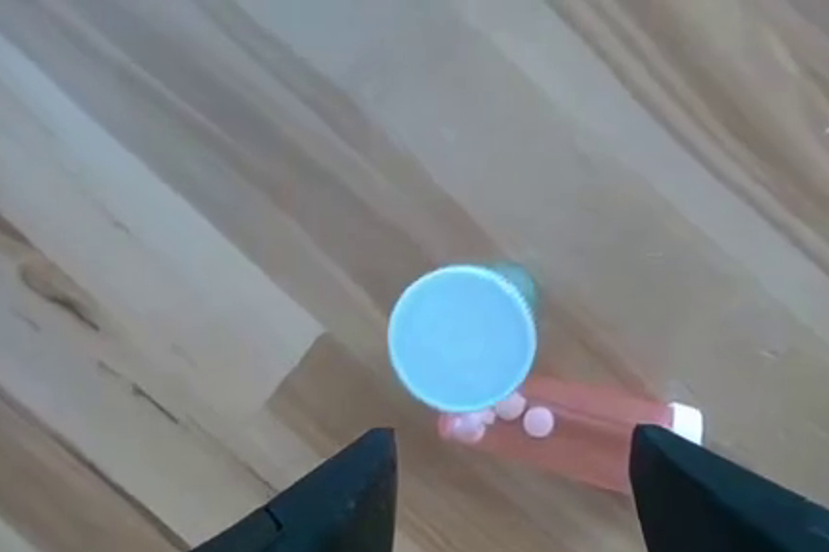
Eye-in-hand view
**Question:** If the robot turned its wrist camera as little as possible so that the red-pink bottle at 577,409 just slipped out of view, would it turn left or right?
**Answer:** left

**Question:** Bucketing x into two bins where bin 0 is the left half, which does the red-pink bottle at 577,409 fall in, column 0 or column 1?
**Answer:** column 1

